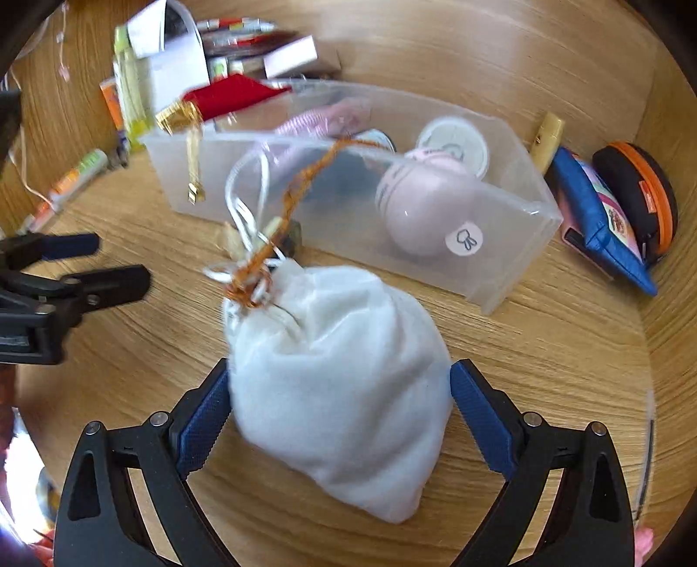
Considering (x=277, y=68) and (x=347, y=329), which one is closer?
(x=347, y=329)

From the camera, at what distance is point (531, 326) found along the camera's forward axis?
143mm

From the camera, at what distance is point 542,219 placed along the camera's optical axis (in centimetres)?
8.8

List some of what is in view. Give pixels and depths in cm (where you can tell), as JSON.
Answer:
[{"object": "clear bin", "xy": [514, 266]}, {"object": "white pouch", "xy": [343, 374], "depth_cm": 8.1}]

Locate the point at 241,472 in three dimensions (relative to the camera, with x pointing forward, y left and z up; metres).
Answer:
(0.090, 0.044, -0.078)

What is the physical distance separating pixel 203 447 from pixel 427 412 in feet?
0.259

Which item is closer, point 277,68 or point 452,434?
point 452,434

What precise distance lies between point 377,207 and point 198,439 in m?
0.120

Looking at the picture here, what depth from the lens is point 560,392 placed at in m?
0.116

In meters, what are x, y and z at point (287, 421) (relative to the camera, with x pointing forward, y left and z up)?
(0.077, 0.018, -0.041)

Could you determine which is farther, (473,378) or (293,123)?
(293,123)

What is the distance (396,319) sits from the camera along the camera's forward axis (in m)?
0.095

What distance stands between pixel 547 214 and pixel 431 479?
124 millimetres

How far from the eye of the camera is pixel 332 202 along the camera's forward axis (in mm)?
130

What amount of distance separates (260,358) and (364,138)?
0.169 meters

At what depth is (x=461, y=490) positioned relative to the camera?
0.089m

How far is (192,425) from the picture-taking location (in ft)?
0.207

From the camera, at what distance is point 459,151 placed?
18.6cm
